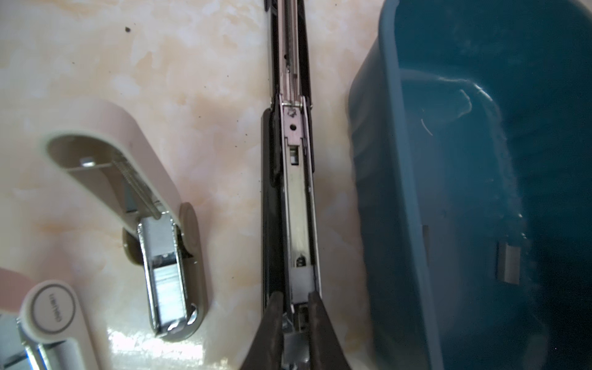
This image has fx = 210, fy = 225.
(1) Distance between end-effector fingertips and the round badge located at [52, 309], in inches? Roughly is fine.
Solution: Approximately 4 in.
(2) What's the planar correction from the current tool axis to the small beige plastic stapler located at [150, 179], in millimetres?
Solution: Left by 53 mm, then up by 55 mm.
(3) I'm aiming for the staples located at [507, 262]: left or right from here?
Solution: Right.
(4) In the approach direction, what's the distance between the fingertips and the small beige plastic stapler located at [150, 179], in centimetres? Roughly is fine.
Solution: Approximately 1 cm.
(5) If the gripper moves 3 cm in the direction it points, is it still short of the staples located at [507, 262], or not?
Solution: Yes.
